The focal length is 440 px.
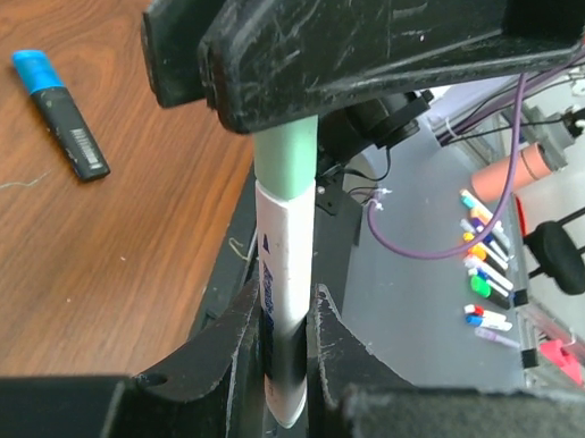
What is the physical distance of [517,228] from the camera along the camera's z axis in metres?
0.908

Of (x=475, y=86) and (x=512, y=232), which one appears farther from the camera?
(x=512, y=232)

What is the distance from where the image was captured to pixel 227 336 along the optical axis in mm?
94

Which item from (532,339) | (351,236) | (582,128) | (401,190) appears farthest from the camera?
(582,128)

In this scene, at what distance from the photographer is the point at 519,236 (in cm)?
90.3

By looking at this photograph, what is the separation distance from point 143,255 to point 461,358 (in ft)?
1.450

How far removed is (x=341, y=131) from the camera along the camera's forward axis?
50.4 centimetres

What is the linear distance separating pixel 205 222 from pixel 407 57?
1.116ft

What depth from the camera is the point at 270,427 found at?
1.162 feet

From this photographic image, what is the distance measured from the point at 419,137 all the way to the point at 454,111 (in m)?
0.100

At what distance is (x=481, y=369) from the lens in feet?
1.974

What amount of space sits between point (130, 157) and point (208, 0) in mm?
330

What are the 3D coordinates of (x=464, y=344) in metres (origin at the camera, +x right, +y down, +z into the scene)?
(0.236, 0.173, 0.598)

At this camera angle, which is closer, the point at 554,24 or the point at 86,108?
the point at 554,24

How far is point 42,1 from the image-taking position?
377mm

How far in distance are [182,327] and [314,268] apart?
0.159m

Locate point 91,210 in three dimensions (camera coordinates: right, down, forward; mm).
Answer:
(-149, -6, 333)

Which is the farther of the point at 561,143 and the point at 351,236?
the point at 561,143

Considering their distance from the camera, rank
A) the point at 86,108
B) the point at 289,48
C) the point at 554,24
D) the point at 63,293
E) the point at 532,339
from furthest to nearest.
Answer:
the point at 532,339 > the point at 86,108 > the point at 63,293 > the point at 554,24 > the point at 289,48

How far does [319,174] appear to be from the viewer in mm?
516

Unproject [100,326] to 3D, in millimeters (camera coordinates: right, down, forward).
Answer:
(-130, 73, 305)

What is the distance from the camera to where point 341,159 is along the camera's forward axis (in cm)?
53.1

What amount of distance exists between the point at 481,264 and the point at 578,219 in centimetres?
177.7
